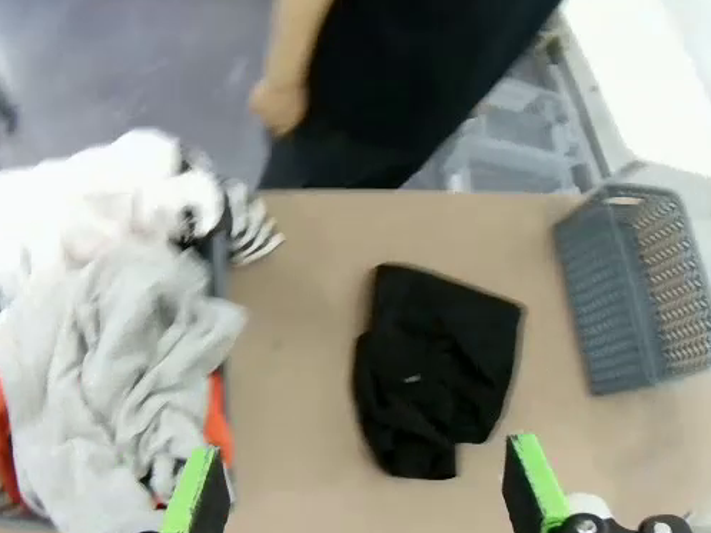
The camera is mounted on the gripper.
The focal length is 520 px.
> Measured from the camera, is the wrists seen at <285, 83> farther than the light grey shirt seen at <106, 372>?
Yes.
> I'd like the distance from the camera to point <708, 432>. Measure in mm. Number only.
766
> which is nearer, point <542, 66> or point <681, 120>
point <681, 120>
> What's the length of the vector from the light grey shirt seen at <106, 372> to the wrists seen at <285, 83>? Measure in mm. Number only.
512
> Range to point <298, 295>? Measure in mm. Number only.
598
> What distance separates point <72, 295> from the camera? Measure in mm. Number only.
368
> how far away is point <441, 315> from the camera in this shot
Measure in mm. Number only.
615
